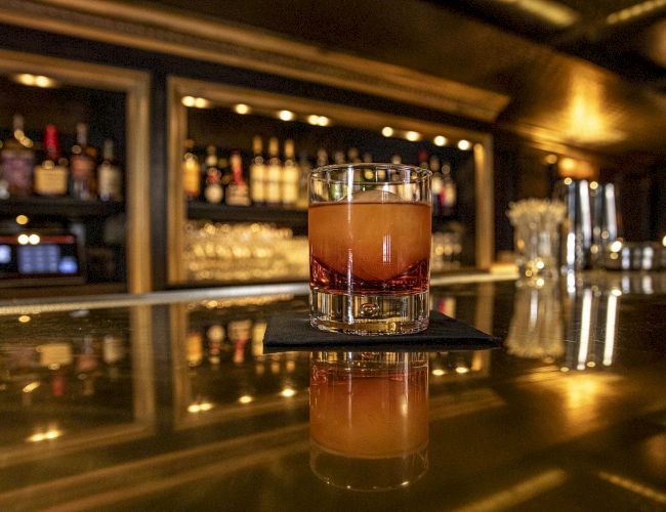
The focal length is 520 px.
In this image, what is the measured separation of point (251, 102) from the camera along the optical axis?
6.63ft

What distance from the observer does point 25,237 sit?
1.78 meters

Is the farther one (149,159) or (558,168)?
(558,168)

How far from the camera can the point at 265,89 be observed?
2057 mm

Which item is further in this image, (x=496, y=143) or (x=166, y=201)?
(x=496, y=143)

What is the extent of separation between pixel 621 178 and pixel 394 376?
4751mm

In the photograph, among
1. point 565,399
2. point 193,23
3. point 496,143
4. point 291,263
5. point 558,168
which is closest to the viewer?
point 565,399

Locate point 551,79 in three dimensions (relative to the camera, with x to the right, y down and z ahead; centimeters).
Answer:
(105, -85, 248)

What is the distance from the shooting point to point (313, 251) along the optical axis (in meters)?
0.45

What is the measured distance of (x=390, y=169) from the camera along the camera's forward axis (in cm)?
43

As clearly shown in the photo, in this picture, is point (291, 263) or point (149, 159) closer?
point (149, 159)

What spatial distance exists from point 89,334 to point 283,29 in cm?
169

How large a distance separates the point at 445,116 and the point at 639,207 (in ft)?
9.77

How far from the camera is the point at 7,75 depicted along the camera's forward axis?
5.30 feet

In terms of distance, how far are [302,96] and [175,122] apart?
0.55m

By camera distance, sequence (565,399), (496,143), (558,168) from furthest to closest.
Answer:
(558,168) > (496,143) > (565,399)

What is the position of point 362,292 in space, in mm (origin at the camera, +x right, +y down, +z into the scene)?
(23, 28, 405)

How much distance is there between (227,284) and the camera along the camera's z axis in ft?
6.62

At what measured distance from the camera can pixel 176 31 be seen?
72.1 inches

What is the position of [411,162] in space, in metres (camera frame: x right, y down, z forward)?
(0.43, -0.51, 2.82)

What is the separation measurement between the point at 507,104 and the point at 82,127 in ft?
6.87

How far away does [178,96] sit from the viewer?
188 centimetres

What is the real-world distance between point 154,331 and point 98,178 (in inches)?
67.9
